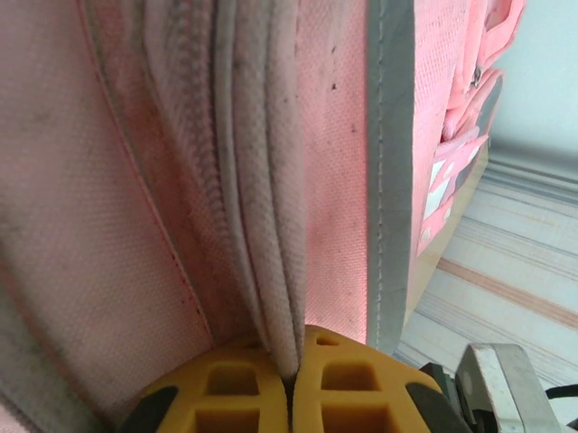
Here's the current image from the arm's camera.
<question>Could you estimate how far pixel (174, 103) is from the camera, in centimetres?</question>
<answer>5.9</answer>
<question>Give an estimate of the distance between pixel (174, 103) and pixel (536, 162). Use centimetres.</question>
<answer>89.3</answer>
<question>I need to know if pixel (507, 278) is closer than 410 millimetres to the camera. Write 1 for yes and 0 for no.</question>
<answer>0</answer>
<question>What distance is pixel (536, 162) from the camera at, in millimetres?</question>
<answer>752</answer>
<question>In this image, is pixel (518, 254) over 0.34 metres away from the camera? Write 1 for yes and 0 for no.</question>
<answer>1</answer>
